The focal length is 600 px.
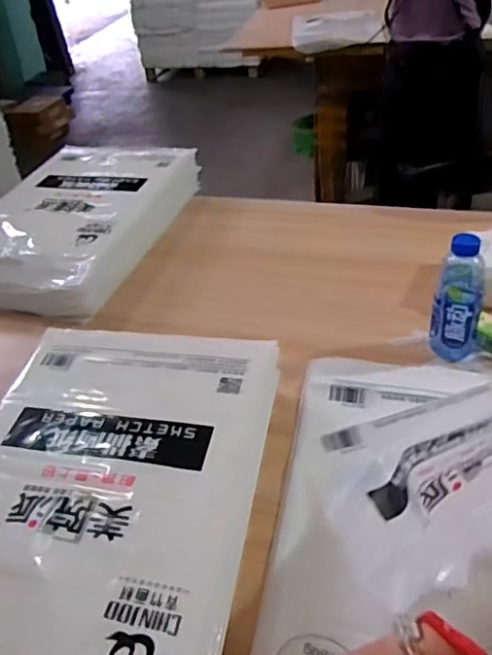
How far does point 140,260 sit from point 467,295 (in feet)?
2.07

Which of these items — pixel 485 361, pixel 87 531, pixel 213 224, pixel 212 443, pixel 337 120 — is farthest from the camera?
pixel 337 120

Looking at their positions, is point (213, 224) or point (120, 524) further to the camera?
point (213, 224)

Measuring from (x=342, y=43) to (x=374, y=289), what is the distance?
1.50m

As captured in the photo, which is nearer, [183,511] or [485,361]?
[183,511]

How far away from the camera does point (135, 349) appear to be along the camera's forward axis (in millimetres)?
912

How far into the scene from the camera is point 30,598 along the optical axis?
61.1 centimetres

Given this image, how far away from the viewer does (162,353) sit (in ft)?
2.98

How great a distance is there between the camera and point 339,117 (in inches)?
99.48

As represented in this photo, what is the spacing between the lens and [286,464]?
0.85 metres

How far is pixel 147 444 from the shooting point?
2.510ft

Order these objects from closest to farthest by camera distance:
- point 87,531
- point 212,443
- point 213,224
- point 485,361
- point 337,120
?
point 87,531 → point 212,443 → point 485,361 → point 213,224 → point 337,120

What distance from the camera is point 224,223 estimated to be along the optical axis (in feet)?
4.22

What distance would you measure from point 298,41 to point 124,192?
4.633 ft

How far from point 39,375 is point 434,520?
0.58 meters

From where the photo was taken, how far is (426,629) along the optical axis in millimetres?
350

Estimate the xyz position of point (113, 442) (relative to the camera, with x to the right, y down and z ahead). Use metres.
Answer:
(-0.173, 0.149, 0.777)

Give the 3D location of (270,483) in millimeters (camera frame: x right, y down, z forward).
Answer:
(32, 210, 830)

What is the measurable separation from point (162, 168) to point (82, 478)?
0.84 metres

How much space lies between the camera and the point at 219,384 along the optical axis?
2.748 feet

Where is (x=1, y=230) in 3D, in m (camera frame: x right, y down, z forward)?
(-0.501, -0.198, 1.185)

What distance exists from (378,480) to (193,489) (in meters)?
0.24

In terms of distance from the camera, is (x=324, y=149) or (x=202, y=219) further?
(x=324, y=149)
